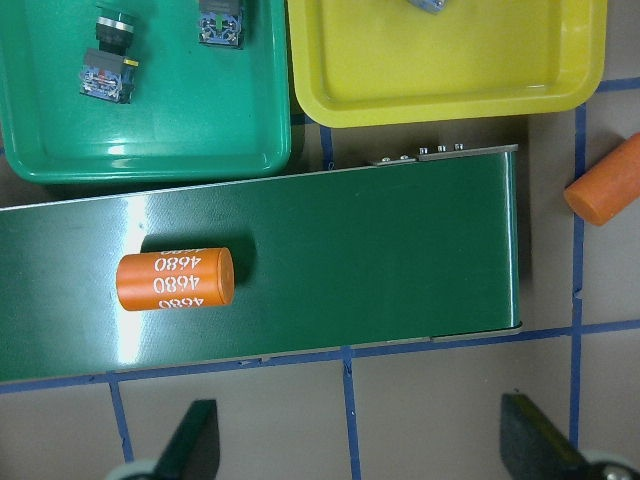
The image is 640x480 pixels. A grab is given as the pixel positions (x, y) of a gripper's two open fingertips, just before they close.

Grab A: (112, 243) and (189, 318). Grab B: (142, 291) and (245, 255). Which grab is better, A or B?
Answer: A

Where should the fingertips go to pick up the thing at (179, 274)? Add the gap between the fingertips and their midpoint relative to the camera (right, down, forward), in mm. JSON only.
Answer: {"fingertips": [[174, 234], [186, 312]], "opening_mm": 65, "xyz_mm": [-114, 28, 376]}

